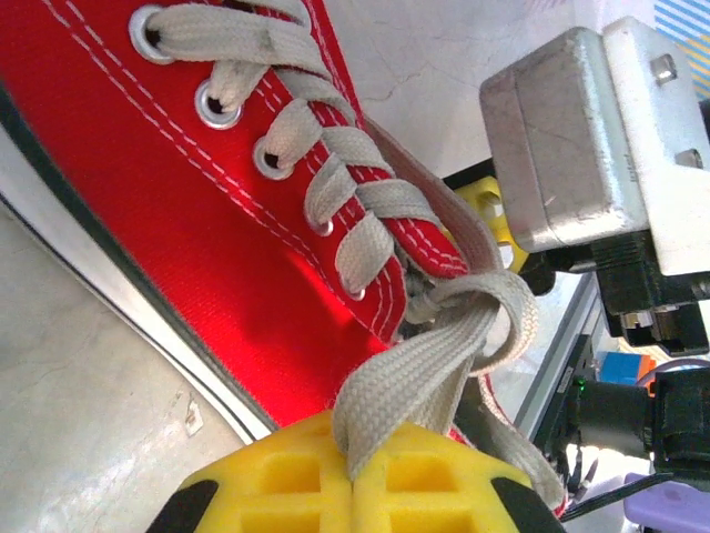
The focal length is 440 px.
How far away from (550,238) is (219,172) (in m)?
0.073

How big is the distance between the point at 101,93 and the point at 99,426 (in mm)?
74

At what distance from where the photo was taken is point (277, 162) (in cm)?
9.3

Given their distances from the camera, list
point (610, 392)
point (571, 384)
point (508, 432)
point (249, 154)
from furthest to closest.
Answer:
point (571, 384) > point (610, 392) > point (508, 432) > point (249, 154)

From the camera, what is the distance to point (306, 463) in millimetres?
71

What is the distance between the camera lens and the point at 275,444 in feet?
0.242

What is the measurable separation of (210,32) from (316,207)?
0.038m

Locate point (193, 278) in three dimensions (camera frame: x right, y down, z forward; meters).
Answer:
(-0.032, 0.002, 0.089)

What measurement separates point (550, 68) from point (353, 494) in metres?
0.084

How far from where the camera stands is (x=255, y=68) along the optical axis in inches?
3.33

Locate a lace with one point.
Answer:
(427, 372)

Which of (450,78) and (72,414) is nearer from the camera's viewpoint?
(72,414)

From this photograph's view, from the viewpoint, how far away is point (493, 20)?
0.306 meters

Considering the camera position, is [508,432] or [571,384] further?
[571,384]

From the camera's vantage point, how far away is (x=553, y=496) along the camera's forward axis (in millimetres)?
129

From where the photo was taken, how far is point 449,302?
0.088m

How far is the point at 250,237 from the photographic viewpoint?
97 millimetres

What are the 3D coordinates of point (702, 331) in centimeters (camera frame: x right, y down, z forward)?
(10.8, 1.9, 13.2)
